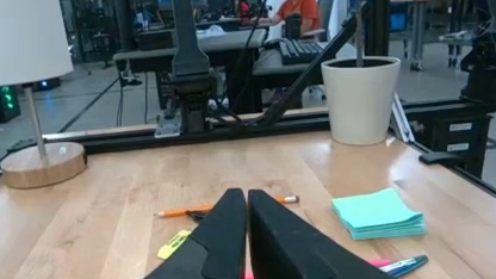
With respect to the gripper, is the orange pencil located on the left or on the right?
left

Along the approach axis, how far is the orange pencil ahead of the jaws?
Close to 33.9 centimeters.

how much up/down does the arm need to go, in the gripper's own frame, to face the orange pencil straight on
Go 20.1 centimeters down.

